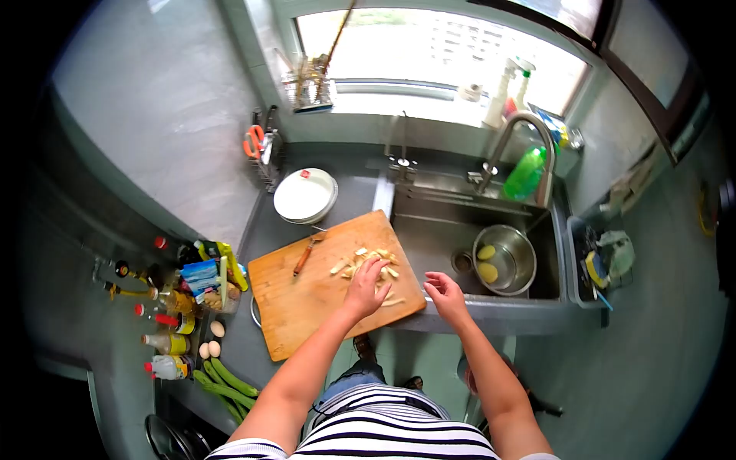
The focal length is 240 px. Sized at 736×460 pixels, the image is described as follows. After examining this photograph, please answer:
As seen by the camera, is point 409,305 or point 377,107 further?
point 377,107

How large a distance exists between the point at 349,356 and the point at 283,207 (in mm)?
1011

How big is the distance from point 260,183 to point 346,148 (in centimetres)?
34.1

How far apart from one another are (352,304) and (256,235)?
49.6 cm

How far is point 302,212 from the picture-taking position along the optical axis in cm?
69.1

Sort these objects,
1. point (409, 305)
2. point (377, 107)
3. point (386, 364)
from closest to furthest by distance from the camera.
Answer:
point (409, 305), point (377, 107), point (386, 364)

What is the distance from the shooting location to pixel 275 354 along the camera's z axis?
0.571 meters

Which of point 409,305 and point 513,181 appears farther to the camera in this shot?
point 513,181

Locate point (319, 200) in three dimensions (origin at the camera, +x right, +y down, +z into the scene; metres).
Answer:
(-0.174, -0.117, 0.705)

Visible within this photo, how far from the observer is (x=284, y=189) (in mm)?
734

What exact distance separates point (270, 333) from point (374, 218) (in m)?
0.474

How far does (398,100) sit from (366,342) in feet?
4.004

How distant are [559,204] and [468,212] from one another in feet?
2.075

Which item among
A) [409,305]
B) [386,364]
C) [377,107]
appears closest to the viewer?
[409,305]

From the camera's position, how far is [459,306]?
44.4 cm

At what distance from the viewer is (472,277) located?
0.893 meters

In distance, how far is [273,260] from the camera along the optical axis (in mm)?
690

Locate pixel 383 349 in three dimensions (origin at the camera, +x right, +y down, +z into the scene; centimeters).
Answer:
(4.3, 65.5, 129.3)

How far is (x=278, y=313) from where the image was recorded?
63.2cm

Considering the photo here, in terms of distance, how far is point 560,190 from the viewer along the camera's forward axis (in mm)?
741

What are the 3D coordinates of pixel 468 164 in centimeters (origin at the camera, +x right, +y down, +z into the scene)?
(34.2, -27.4, 79.7)

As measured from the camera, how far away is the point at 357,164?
33.05 inches

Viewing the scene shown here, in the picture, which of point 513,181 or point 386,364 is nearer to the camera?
point 513,181
